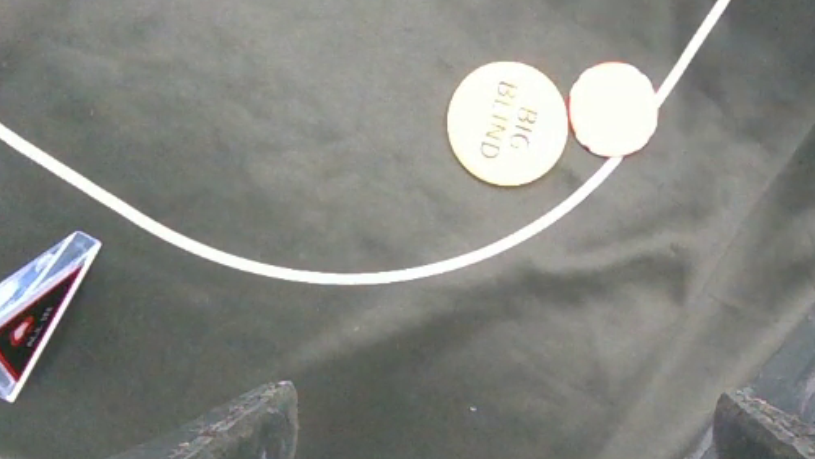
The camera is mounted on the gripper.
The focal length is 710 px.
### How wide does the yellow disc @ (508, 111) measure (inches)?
about 2.0 inches

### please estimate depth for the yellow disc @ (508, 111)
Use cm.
about 29.3 centimeters

